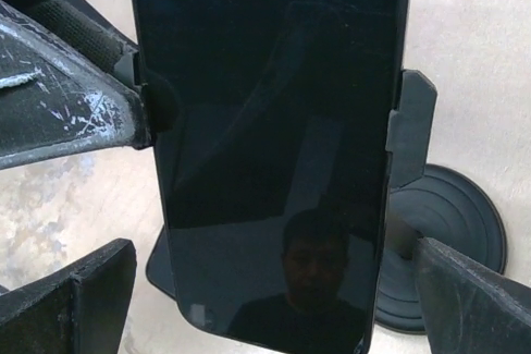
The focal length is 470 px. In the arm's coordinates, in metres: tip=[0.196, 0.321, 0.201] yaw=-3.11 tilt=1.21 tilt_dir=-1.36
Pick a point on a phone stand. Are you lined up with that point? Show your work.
Phone stand: at (441, 208)
Where the gripper would land, going straight down: (273, 248)
Error right in the picture ≈ 0.032 m
Error up in the picture ≈ 0.051 m
Picture right, in the arm's axes = (cos(yaw), sin(yaw)) = (cos(-3.11), sin(-3.11)) = (-1.000, -0.032)
Picture up, in the arm's axes = (-sin(yaw), cos(yaw)) = (0.032, -1.000)
Move = error right * picture right + error up * picture up = 0.032 * (-1.000, -0.032) + 0.051 * (0.032, -1.000) = (-0.030, -0.052) m
New position = tip + move = (0.196, 0.321) + (-0.030, -0.052) = (0.166, 0.269) m
Distance to move = sqrt((-0.030)^2 + (-0.052)^2) = 0.060 m
Lined up (within 0.02 m)? 0.060 >= 0.02, so no
